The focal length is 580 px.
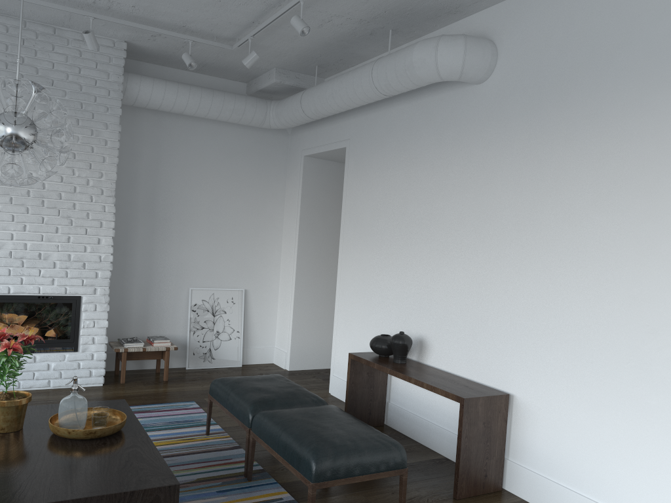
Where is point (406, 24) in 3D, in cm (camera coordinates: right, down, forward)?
(55, -176, 451)

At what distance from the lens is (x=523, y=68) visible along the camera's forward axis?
3.78 metres

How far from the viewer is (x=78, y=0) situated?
14.8 ft

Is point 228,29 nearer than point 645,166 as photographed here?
No

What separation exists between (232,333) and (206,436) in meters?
2.38

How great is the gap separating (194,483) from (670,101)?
3348 mm

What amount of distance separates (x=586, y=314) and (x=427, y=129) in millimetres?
2006

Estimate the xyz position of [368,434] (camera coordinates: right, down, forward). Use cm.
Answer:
(18, 100, 317)

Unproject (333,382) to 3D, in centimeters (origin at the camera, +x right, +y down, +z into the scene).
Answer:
(-2, 128, 567)

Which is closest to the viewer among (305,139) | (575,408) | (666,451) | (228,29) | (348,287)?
(666,451)

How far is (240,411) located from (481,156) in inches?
93.7

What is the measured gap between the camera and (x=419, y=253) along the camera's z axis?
182 inches

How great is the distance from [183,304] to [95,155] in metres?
1.88

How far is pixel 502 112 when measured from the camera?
3.92 m

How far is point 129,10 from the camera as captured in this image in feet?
15.2

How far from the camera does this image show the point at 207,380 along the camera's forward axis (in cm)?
593

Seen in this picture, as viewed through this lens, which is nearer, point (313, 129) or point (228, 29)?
point (228, 29)

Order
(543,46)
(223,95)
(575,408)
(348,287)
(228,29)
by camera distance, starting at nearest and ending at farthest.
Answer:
(575,408) → (543,46) → (228,29) → (348,287) → (223,95)

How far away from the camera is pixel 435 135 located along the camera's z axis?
14.9 feet

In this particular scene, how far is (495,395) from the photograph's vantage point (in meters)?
3.62

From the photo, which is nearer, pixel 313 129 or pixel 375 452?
pixel 375 452

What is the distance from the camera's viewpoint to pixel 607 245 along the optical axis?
10.5 feet

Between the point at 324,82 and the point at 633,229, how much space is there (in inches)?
124
